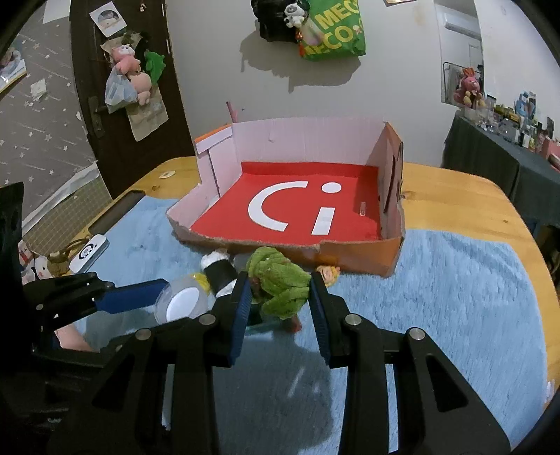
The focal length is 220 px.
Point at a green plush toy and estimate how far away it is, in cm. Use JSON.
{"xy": [280, 284], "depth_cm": 10.6}
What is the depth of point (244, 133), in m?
0.38
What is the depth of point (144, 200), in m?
0.42
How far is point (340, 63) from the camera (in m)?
0.90
